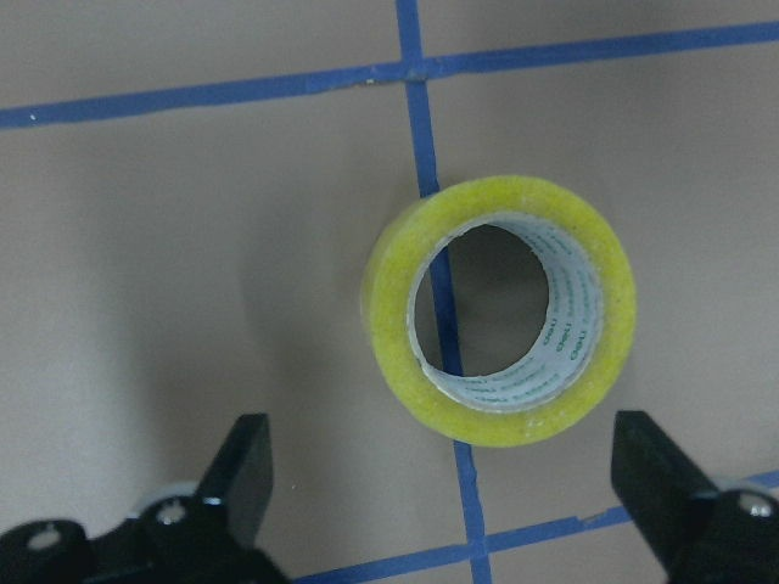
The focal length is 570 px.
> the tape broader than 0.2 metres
No
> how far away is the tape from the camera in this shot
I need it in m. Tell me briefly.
0.23 metres.
